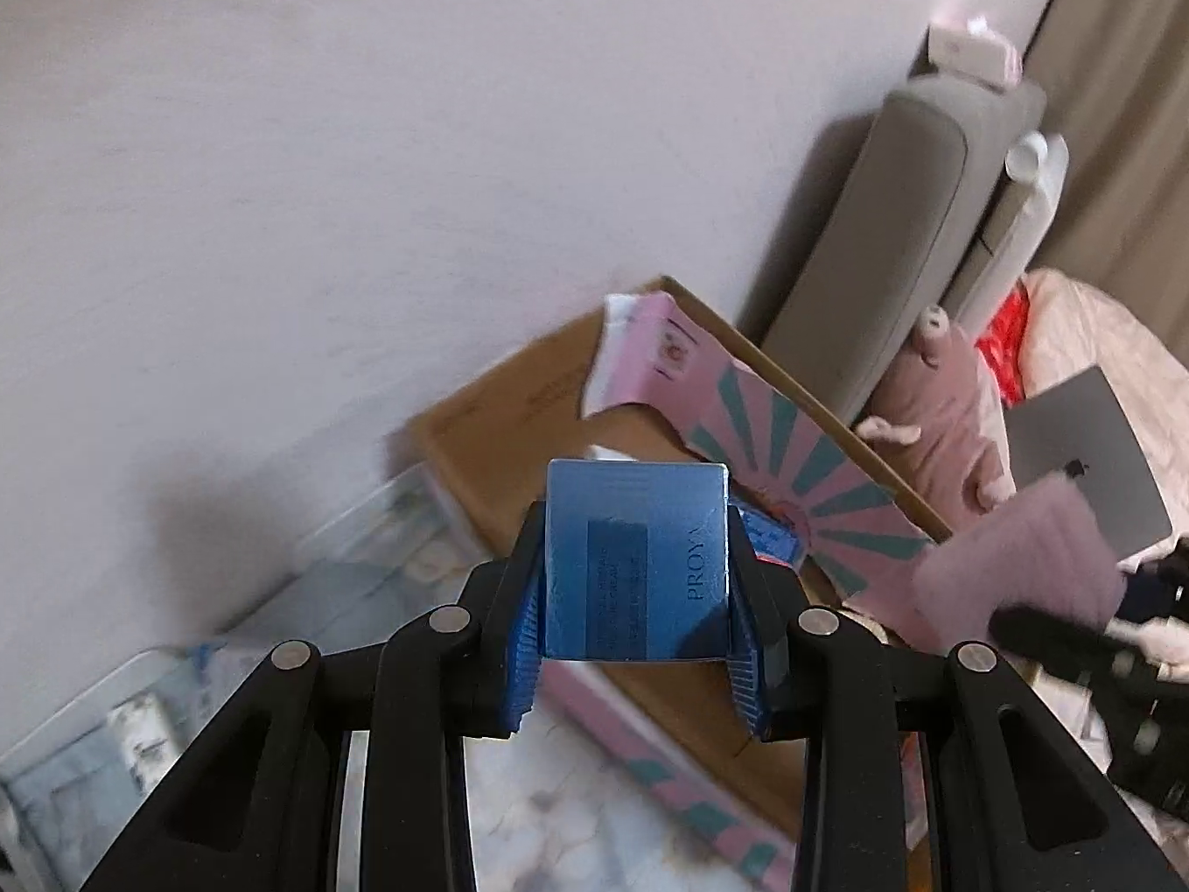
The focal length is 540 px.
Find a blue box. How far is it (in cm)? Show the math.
Location: (635, 558)
Opposite edges: (634, 462), (634, 662)
Size in pixels = 662 - 462 = 200 px
Actual size ≈ 3.9 cm
Depth = focal length * actual size / size in pixels = 540 * 3.9 / 200 = 10.5 cm
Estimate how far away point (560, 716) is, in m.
0.272
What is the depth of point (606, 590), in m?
0.098
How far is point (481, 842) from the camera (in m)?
0.217
